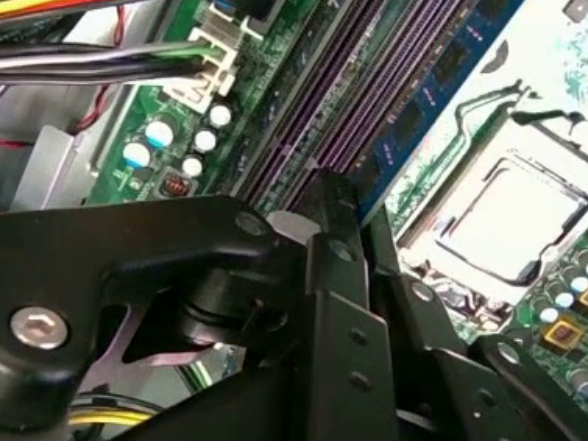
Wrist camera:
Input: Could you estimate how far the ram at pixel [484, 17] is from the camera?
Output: Somewhere near 0.145 m.
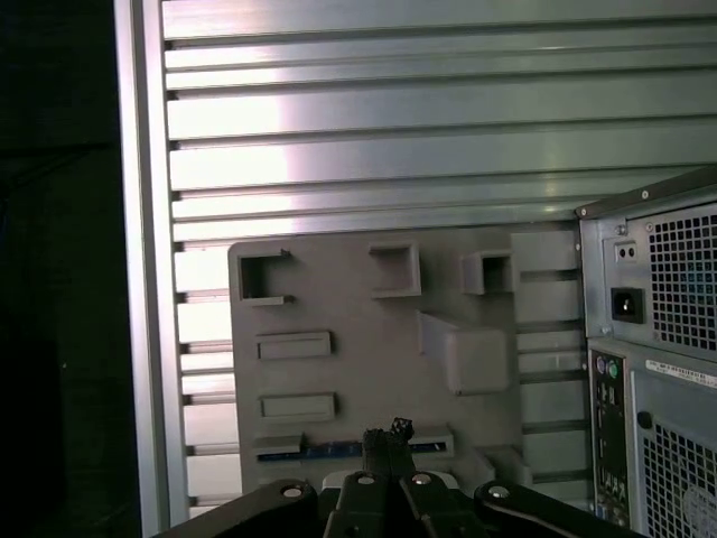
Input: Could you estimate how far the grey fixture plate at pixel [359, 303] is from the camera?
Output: Somewhere near 0.340 m.
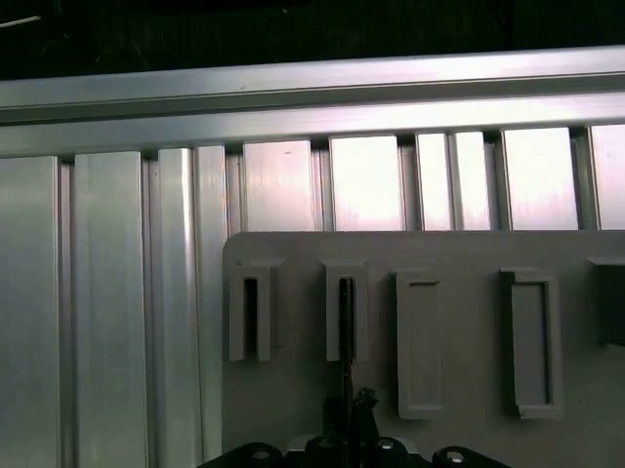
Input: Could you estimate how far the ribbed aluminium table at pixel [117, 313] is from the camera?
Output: Somewhere near 0.173 m.
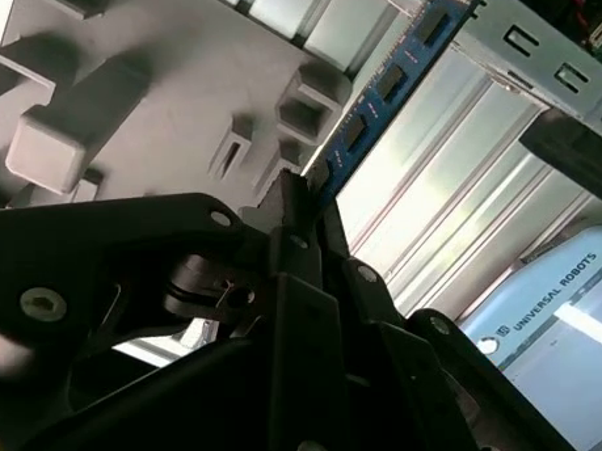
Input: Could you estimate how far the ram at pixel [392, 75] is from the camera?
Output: Somewhere near 0.143 m.
